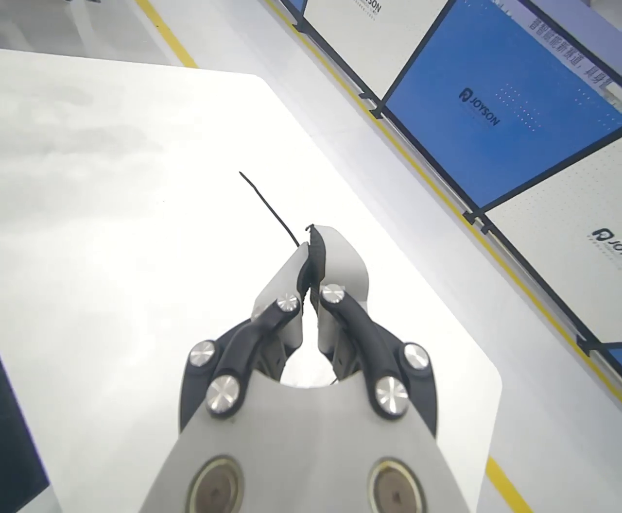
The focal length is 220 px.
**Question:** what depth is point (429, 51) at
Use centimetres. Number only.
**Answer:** 163

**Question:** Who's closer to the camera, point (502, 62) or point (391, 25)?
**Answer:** point (502, 62)

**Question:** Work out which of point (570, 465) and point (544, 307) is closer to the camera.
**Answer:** point (570, 465)

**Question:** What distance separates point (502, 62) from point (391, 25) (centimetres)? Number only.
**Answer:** 89

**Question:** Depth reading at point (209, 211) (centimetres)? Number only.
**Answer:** 36

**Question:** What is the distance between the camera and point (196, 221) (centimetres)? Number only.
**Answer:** 35

